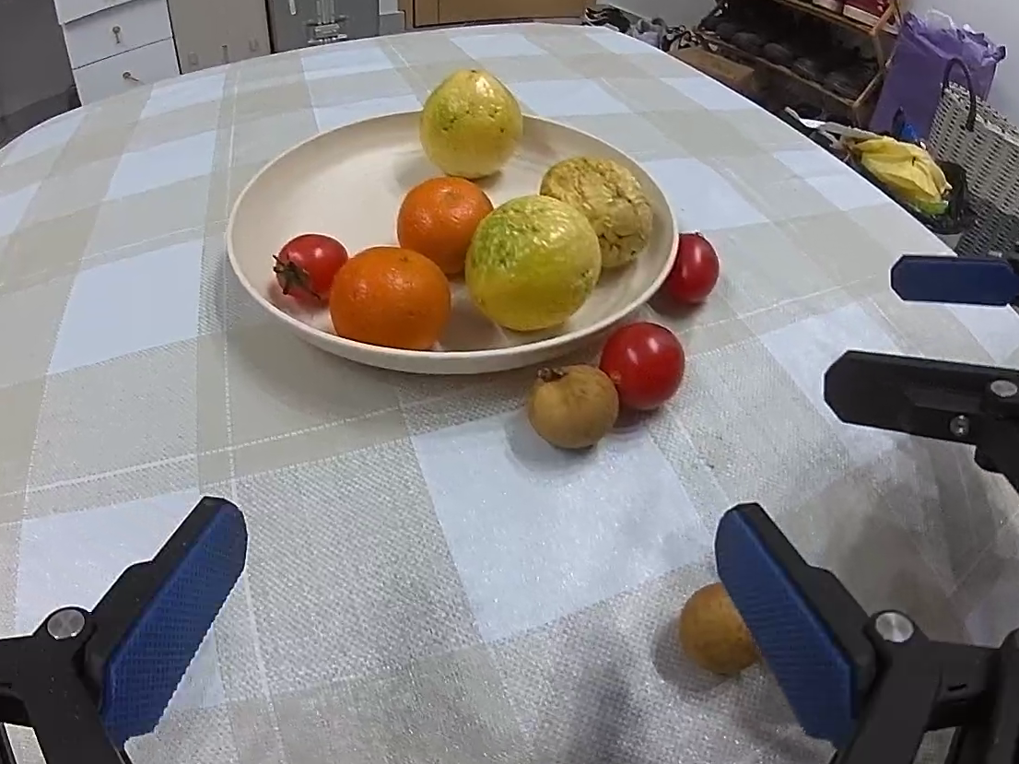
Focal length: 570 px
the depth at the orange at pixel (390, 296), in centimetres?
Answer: 22.8 centimetres.
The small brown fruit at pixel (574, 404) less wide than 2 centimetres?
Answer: No.
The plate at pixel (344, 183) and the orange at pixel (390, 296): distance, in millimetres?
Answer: 135 millimetres.
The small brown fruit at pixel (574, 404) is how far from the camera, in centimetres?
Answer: 20.2 centimetres.
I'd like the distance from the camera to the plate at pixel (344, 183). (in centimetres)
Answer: 32.9 centimetres.
